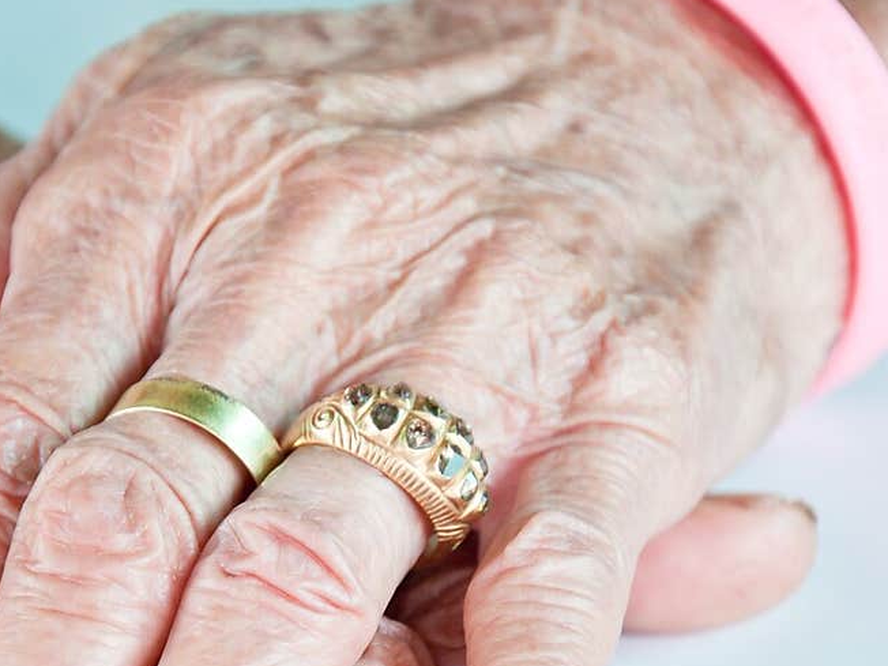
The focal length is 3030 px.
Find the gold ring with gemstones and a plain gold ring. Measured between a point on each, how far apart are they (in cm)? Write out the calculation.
Gold ring with gemstones: pixel (406, 452), depth ≈ 37.0 cm
Plain gold ring: pixel (209, 418), depth ≈ 37.2 cm
Gap in the image plane ≈ 2.5 cm
Depth gap = 37.2 − 37.0 = 0.2 cm
Distance = √(gap in the image plane² + depth gap²) = √(2.5² + 0.2²) = 2.5 cm
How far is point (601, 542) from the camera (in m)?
0.372
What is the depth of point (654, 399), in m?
0.389
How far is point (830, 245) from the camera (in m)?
0.431
